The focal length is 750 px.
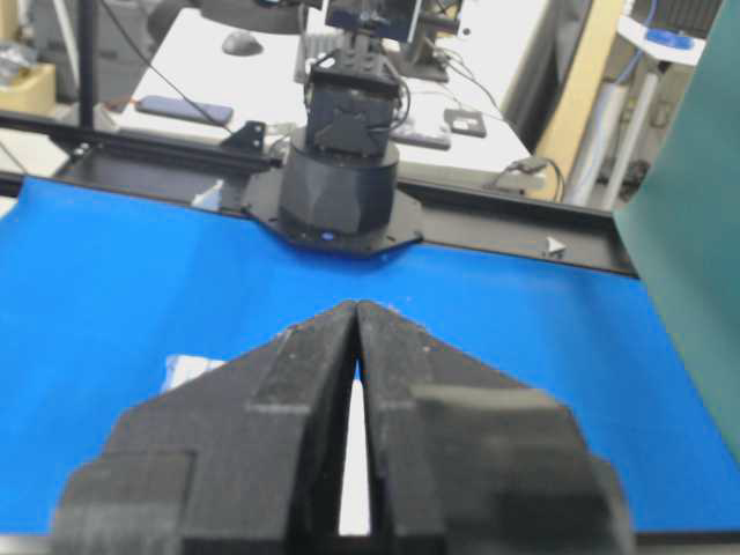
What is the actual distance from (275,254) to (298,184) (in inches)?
3.12

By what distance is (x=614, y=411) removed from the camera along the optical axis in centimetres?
65.4

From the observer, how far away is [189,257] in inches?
30.56

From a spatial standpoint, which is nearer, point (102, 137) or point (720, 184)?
point (720, 184)

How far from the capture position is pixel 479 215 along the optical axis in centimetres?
98.8

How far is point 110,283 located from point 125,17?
2.184m

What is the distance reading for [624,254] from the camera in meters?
0.944

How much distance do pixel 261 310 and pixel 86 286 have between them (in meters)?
0.165

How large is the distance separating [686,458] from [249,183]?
570 mm

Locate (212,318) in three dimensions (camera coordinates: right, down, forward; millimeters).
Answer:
(-140, 28, 687)

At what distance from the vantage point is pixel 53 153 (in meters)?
0.999

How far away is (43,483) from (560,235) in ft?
2.274

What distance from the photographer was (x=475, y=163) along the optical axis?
116.7 centimetres

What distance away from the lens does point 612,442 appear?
0.614m

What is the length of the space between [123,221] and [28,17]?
278.8cm

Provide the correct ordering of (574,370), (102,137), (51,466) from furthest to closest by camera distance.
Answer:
1. (102,137)
2. (574,370)
3. (51,466)

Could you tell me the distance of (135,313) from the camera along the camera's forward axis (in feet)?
2.213

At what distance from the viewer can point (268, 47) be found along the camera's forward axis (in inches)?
62.98

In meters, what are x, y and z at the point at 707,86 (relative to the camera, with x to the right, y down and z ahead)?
(0.319, -0.189, 0.701)

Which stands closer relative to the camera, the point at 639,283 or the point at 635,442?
the point at 635,442

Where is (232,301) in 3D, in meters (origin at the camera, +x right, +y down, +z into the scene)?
(-0.126, 0.012, 0.717)

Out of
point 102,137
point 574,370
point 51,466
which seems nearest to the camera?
point 51,466

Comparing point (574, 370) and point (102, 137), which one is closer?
point (574, 370)
